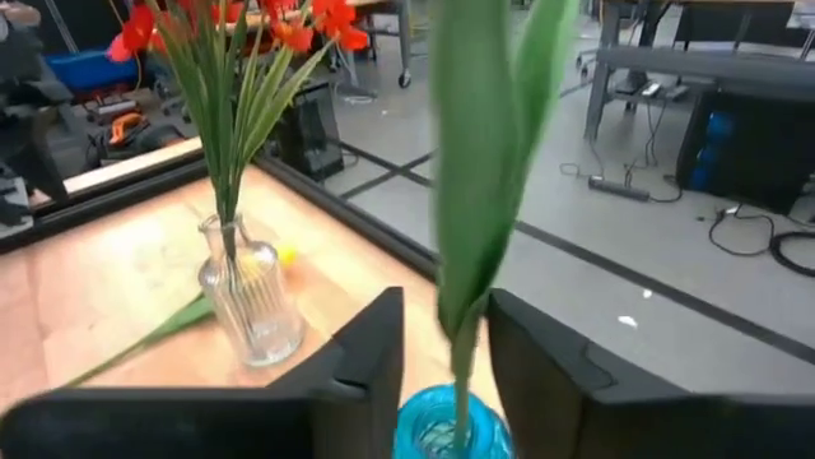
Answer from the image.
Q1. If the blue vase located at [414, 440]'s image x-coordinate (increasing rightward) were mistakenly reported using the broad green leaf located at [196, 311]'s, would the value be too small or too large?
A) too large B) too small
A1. B

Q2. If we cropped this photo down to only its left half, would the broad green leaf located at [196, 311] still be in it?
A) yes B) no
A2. A

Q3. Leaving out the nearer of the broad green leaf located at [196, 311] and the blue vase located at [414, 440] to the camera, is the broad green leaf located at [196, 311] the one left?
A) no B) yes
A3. B

